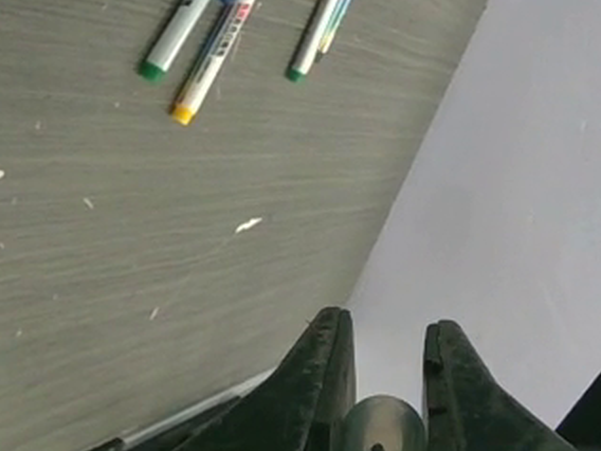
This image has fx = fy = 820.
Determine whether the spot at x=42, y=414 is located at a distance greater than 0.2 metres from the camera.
Yes.
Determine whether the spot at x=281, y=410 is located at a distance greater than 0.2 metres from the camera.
No.
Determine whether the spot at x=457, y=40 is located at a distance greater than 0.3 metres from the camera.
Yes.
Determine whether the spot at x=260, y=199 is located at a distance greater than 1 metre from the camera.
No.
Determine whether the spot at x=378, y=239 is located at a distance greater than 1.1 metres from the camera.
No.
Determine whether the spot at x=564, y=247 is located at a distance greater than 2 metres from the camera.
No.
